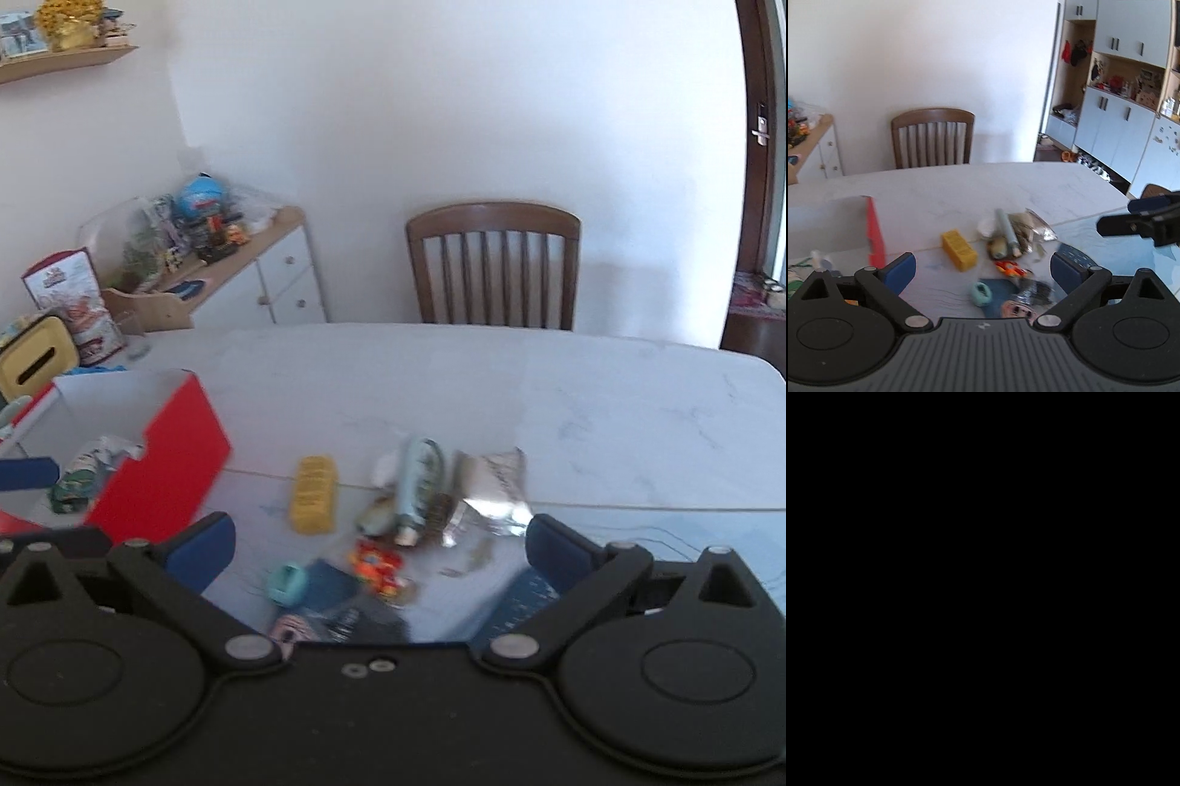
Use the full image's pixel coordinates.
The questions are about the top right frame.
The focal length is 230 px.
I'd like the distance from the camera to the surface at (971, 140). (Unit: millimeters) 1241 mm
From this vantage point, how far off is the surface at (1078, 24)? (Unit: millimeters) 2255 mm
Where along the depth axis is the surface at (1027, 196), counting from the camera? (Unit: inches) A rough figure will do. 22 in
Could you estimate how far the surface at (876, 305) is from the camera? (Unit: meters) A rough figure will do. 0.07 m
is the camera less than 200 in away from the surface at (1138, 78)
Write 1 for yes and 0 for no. 1
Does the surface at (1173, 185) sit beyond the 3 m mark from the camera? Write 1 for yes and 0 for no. 0
